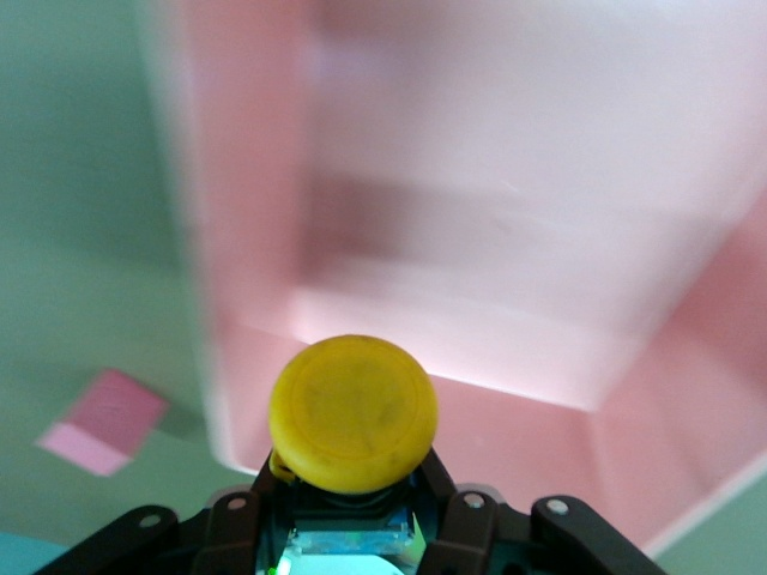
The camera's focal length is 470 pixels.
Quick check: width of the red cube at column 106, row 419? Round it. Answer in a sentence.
Width-wise, the red cube at column 106, row 419 comes in at 7 centimetres.
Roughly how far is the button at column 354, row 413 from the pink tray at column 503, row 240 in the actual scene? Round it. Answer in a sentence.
The button at column 354, row 413 and the pink tray at column 503, row 240 are 18 centimetres apart.
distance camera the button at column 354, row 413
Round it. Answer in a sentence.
In this image, the depth of the button at column 354, row 413 is roughly 10 centimetres.
